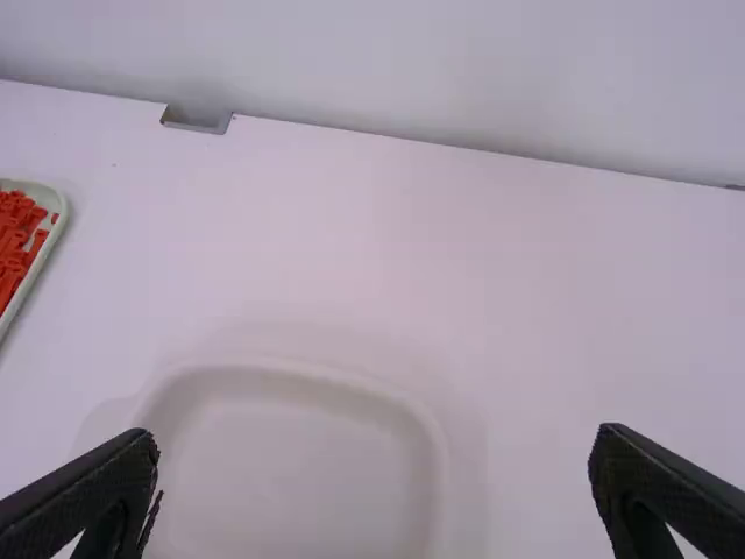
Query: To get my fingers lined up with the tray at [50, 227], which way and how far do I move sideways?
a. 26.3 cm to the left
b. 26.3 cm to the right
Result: a. 26.3 cm to the left
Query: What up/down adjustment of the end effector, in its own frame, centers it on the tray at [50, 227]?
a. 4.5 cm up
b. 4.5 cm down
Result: b. 4.5 cm down
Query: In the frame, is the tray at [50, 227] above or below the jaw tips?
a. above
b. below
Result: a. above
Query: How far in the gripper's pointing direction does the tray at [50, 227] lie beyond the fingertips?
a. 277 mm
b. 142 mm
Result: a. 277 mm
